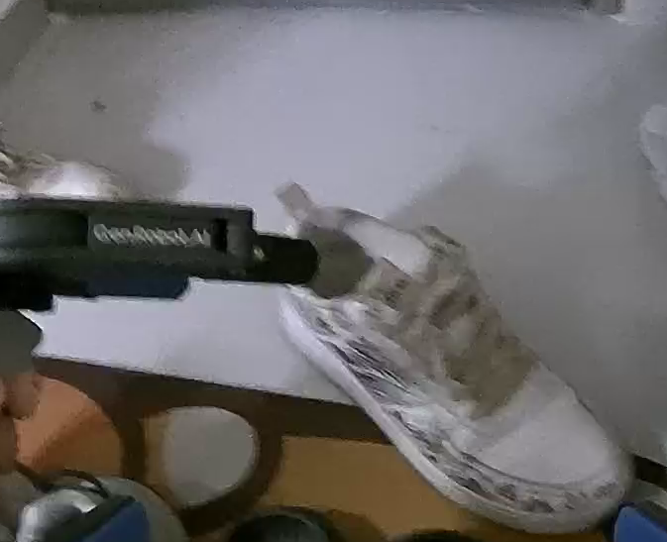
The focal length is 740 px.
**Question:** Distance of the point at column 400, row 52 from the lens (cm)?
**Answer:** About 75.1 cm

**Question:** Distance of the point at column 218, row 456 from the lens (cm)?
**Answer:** About 51.3 cm

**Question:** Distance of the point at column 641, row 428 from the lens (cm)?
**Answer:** About 46.6 cm

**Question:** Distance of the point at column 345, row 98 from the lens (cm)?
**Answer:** About 72.0 cm

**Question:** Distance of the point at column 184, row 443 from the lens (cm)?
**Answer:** About 52.4 cm

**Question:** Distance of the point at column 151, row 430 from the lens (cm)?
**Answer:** About 53.6 cm

